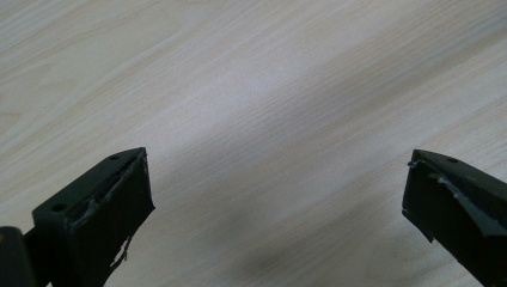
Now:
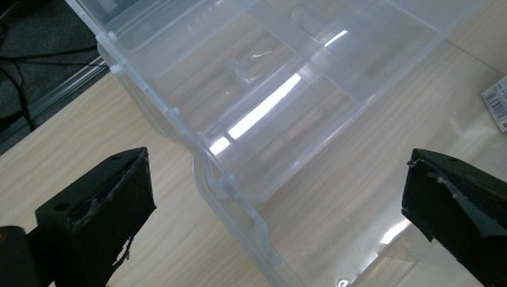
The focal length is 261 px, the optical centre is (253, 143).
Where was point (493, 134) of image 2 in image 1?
out of view
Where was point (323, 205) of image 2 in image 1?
out of view
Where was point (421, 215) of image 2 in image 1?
on the gripper
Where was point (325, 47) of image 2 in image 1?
out of view
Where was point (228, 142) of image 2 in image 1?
out of view
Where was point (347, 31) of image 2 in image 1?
out of view
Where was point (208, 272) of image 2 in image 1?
out of view
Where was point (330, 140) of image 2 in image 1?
out of view
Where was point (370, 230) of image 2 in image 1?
out of view
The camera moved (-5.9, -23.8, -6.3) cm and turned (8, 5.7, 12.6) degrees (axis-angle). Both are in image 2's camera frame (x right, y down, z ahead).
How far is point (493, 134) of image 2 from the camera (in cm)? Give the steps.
Same point in image 1: out of view, so can't triangulate
Depth by eye ≈ 26.2 cm
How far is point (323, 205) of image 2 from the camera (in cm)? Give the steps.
Same point in image 1: out of view, so can't triangulate
Depth by eye ≈ 26.1 cm
